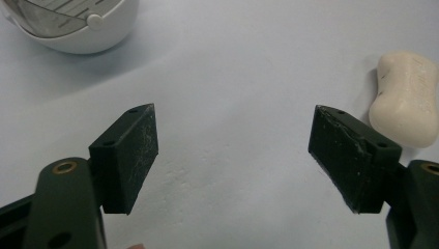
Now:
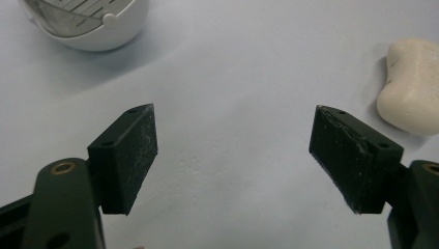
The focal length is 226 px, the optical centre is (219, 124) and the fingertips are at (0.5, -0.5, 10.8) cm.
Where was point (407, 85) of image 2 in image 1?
[398, 97]
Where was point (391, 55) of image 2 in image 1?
[382, 67]
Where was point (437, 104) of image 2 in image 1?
[428, 116]
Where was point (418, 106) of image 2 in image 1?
[410, 118]
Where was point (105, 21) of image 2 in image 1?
[89, 22]
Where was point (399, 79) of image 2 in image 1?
[390, 91]
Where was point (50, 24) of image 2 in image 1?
[29, 23]
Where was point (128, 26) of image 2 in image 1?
[116, 29]
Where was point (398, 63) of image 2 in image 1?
[388, 75]
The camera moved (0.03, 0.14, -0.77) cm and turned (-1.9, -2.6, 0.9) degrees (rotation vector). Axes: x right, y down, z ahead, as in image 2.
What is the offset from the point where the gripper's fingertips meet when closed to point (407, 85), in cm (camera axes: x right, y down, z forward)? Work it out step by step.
In image 1: (398, 97)
Lens distortion: small
Without the rotation = (398, 97) rotated by (1.9, 2.6, -0.9) degrees = (416, 85)
Disparity in x = 416 - 407 = 9 px, too small to triangulate
Estimated depth: about 17.9 cm
Right of the camera: about 15.1 cm
Down from the camera: about -3.1 cm
Offset = (right, down, depth) - fingertips = (15.1, -3.1, 17.9) - (0.5, -0.5, 10.8) = (14.6, -2.6, 7.1) cm
Between the fingers? no
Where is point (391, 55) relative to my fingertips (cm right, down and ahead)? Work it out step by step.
In image 1: (382, 67)
Lens distortion: small
Without the rotation = (382, 67) rotated by (1.9, 2.6, -0.9) degrees = (399, 54)
Disparity in x = 399 - 391 = 8 px, too small to triangulate
Estimated depth: about 20.5 cm
Right of the camera: about 15.8 cm
Down from the camera: about -6.4 cm
Offset = (right, down, depth) - fingertips = (15.8, -6.4, 20.5) - (0.5, -0.5, 10.8) = (15.3, -5.9, 9.7) cm
Between the fingers? no
